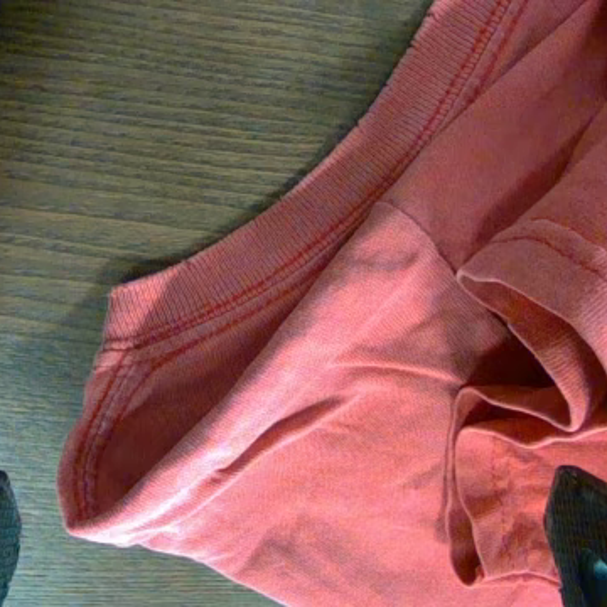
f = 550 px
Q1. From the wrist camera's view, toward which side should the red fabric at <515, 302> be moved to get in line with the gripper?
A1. left

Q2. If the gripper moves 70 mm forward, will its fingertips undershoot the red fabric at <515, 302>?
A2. No

